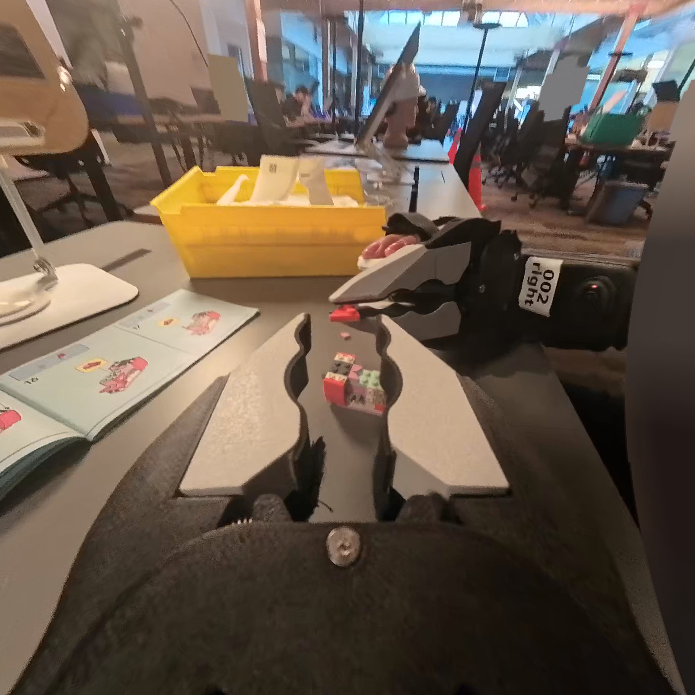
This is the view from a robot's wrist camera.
camera-to-pixel 436,446 distance: 7.2cm
closer to camera (pixel 158,110 vs pixel 150,475): pixel 150,475
camera-to-pixel 180,613 distance: 4.3cm
measured depth of pixel 55,139: 31.5cm
